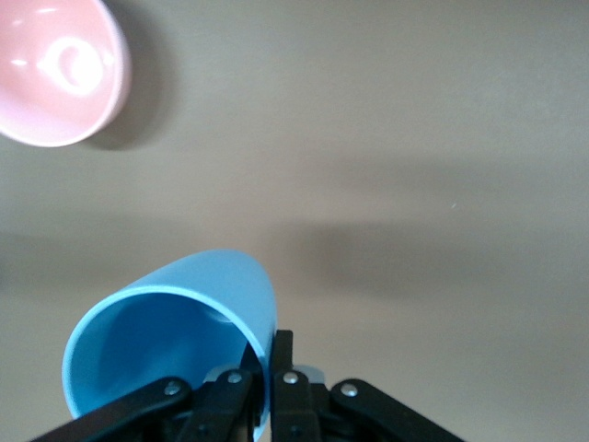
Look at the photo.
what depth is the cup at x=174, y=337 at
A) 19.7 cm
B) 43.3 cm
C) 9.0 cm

A

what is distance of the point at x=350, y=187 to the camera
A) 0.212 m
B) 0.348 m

B

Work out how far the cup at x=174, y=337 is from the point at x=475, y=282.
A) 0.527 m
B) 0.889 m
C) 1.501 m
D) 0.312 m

D

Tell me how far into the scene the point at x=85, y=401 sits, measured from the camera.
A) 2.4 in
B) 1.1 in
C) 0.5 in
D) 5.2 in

D

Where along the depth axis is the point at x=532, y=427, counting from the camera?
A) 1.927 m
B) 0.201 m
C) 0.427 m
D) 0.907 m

C

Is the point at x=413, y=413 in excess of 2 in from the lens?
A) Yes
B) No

A

